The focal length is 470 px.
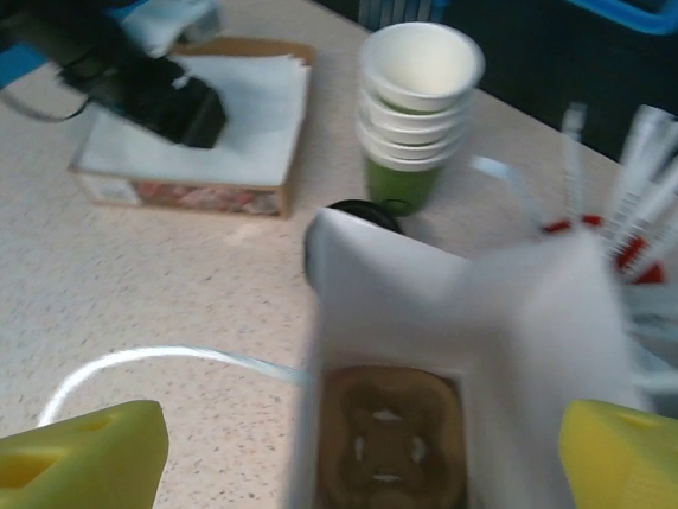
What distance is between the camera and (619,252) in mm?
349

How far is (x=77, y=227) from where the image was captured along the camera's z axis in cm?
48.3

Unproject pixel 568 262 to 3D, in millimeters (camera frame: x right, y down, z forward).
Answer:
(89, 3, 177)

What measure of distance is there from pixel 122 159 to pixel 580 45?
1.610 feet

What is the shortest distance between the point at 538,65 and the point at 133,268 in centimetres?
48.9

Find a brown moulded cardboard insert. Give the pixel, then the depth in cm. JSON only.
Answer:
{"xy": [383, 443], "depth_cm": 37.5}

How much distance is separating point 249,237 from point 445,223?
0.20 meters

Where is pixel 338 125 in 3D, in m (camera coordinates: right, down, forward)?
(0.000, -0.155, 0.555)

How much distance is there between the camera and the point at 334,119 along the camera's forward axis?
561mm

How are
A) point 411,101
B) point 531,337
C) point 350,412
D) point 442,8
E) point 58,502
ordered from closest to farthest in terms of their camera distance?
point 58,502, point 531,337, point 411,101, point 350,412, point 442,8

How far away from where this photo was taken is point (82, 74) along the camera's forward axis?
34.5cm

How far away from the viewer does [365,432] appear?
0.38 m

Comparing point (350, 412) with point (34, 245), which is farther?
point (34, 245)

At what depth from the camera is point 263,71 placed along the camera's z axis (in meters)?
0.55

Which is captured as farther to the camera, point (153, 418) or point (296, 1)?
point (296, 1)

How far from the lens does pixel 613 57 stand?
1.501 ft

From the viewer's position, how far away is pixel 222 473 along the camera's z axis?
0.37 metres

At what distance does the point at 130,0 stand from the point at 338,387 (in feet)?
1.06
